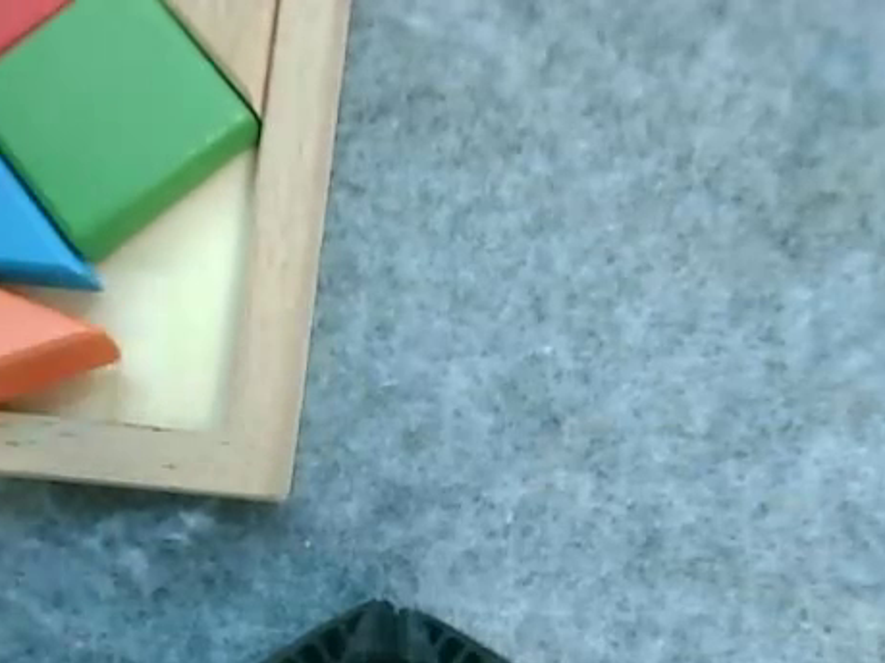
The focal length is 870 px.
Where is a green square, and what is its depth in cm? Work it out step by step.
Position in the image: (105, 106)
Edge pixels: (21, 179), (199, 46)
Apparent span = sqrt((199 - 21)**2 + (179 - 46)**2) = 222 px
Actual span ~ 3.5 cm
Distance = focal length * actual span / apparent span = 870 * 3.5 / 222 = 13.7 cm
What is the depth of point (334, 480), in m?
0.14
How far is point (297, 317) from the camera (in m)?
0.14
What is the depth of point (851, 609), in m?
0.13
